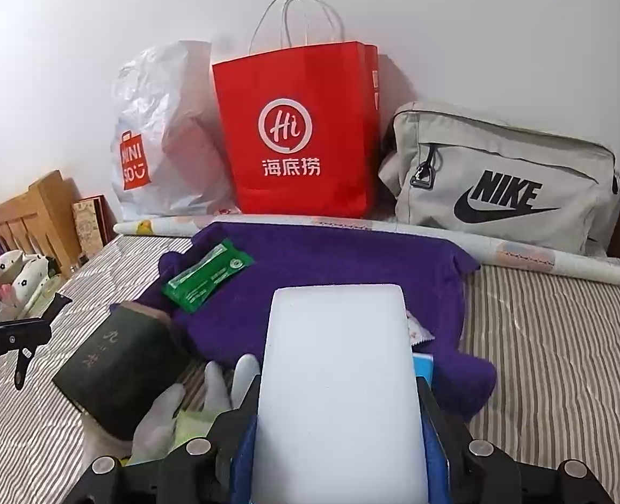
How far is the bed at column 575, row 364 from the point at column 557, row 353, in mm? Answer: Approximately 24 millimetres.
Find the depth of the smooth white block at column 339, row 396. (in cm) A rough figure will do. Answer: 9 centimetres or so.
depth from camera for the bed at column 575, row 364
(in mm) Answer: I'd estimate 235 millimetres.
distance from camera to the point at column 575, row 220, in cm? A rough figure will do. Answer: It's 33 centimetres away.
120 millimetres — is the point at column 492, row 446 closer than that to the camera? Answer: Yes.
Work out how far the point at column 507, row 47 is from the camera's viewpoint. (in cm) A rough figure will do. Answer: The depth is 38 centimetres.
